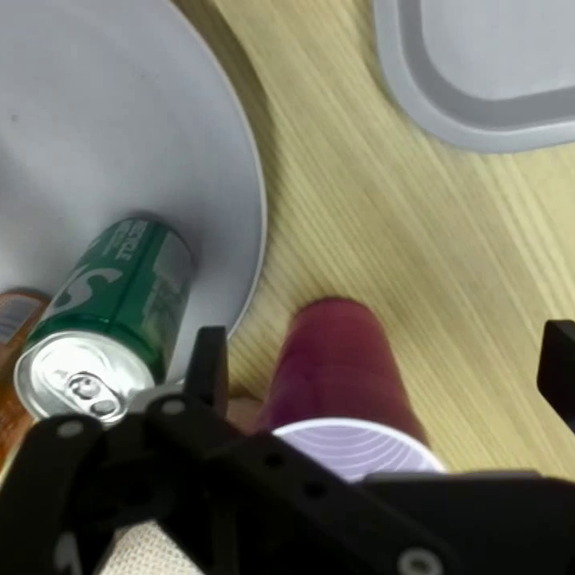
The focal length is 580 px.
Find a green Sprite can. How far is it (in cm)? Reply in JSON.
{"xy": [100, 344], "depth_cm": 21.6}
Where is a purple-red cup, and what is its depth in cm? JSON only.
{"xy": [338, 412], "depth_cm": 21.4}
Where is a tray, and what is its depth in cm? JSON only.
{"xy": [515, 74], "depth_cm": 25.7}
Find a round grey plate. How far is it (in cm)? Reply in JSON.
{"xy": [61, 101], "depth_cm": 27.7}
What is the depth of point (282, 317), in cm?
32.9
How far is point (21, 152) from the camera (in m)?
0.291
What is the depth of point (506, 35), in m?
0.250
